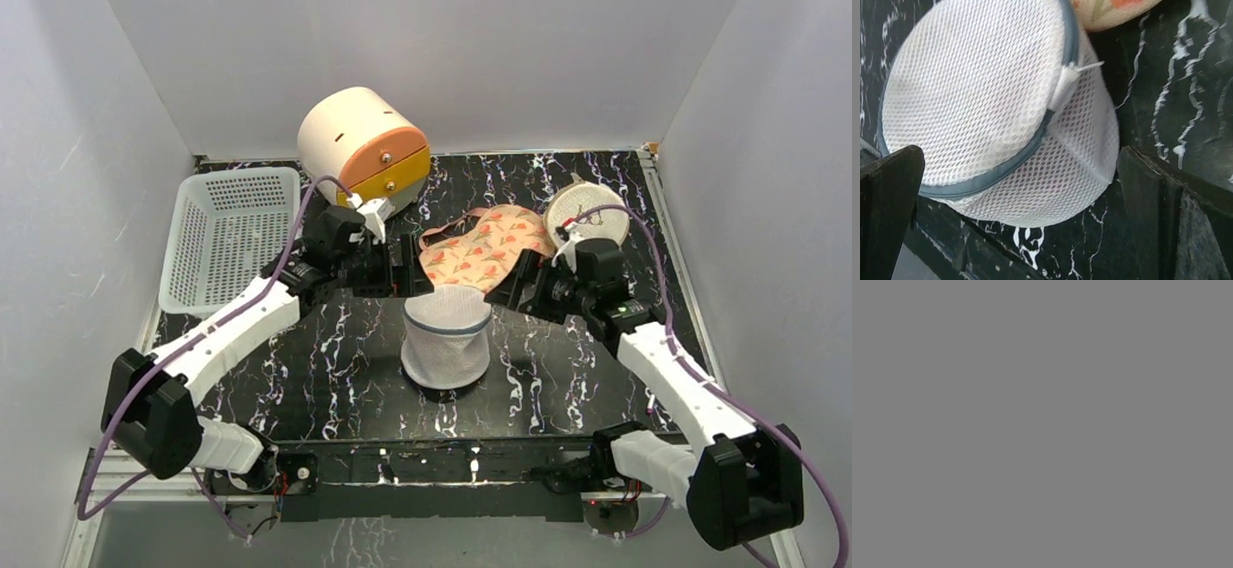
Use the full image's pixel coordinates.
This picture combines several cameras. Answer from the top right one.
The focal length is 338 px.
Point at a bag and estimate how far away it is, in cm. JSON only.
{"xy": [989, 95], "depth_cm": 20.0}
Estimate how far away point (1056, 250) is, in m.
0.329
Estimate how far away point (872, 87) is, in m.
0.574
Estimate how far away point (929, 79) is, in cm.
23.4
